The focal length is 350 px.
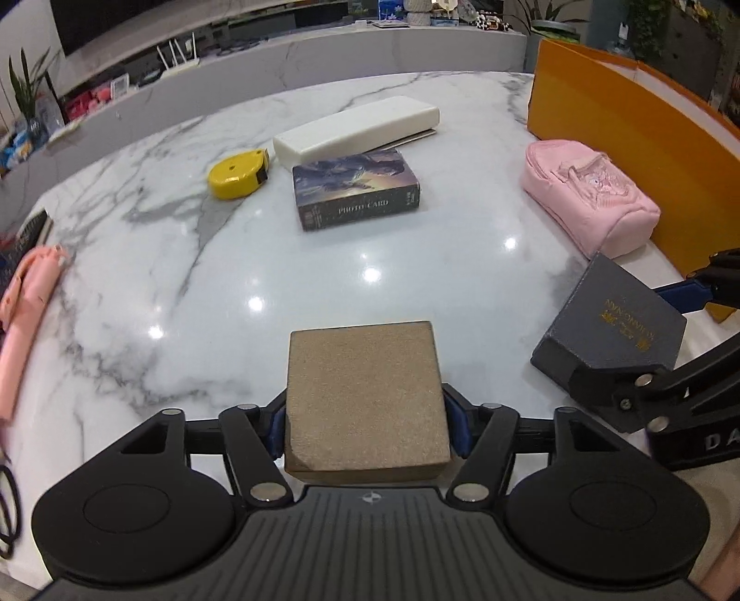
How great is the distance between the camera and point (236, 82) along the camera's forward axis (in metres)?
1.267

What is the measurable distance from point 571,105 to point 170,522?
1.293 ft

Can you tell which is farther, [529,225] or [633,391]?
[529,225]

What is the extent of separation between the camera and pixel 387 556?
4.4 centimetres

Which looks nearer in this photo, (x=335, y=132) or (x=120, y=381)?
(x=120, y=381)

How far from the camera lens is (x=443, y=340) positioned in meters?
0.189

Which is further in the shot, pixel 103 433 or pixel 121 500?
pixel 103 433

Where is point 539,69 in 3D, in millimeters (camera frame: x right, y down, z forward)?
(178, -253, 265)

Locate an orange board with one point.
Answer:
[648,139]

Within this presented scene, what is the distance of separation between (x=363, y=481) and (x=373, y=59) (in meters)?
1.781

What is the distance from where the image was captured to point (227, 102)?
1.329 meters

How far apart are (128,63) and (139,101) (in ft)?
1.110

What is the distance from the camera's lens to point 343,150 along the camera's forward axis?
0.279 metres

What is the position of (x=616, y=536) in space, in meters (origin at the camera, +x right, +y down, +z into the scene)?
(0.043, 0.040, 0.039)

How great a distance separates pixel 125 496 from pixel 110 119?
1900mm

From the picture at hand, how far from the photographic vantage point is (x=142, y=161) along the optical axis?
14.30 inches

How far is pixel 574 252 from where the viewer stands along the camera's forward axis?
8.78 inches

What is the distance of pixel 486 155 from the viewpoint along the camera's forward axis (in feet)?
0.985

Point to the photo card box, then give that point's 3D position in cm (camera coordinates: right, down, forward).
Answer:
(359, 190), at (-0.8, -8.4, 23.4)
